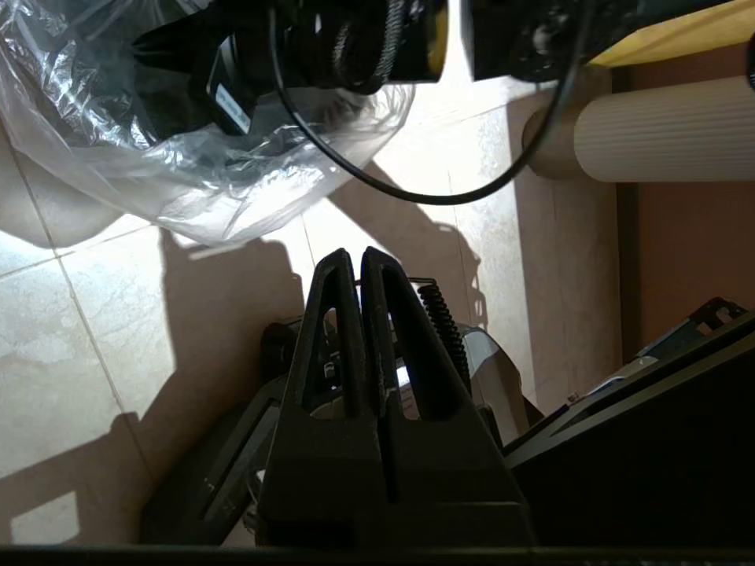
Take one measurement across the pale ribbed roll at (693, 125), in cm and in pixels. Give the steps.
True size ≈ 14.5 cm
Edge pixels: (693, 83), (694, 180)
Apparent size = √((694 - 693)² + (180 - 83)²) = 97 px
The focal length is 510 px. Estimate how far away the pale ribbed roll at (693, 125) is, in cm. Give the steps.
Distance from the camera = focal length · true size / apparent size = 510 · 14.5 / 97 = 76.2 cm
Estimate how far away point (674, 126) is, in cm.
75.5
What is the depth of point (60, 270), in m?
0.536
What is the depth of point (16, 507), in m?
0.544
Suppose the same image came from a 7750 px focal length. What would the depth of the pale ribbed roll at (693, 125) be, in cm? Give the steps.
Distance from the camera = focal length · true size / apparent size = 7750 · 14.5 / 97 = 1158.5 cm
